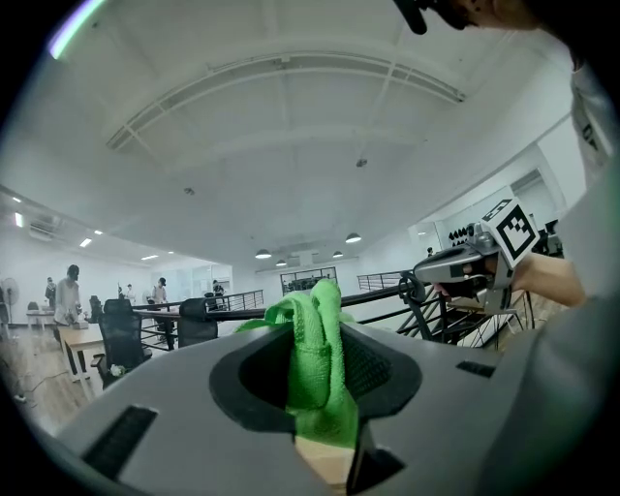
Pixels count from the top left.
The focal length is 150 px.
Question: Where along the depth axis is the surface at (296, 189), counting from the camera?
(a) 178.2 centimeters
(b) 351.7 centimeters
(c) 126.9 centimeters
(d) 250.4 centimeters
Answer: (b)

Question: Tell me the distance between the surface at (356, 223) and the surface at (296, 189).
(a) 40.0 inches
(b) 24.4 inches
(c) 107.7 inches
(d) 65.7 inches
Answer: (c)

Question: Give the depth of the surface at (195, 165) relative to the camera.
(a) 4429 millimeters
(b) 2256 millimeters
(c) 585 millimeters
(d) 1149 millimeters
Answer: (b)

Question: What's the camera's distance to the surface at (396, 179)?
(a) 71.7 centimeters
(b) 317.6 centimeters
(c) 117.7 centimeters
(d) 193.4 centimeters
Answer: (b)

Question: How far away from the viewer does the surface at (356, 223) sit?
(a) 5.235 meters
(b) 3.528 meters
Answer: (a)

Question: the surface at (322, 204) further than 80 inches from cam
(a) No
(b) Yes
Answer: (b)

